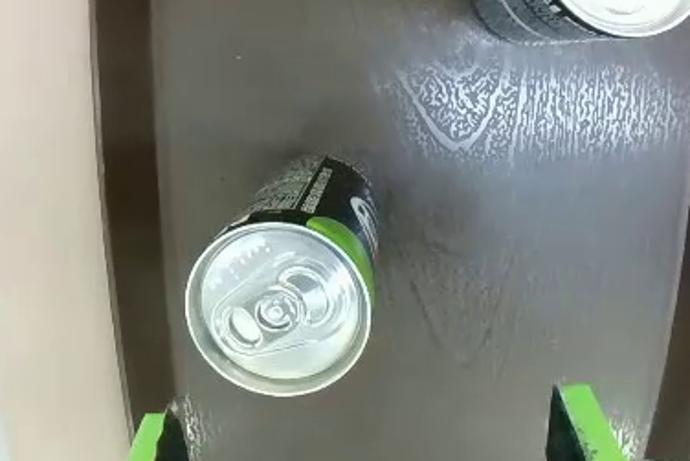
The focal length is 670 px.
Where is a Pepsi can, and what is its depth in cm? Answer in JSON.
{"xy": [279, 300], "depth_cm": 18.0}
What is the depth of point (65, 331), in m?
0.321
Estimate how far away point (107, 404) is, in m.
0.331
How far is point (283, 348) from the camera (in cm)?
18.4
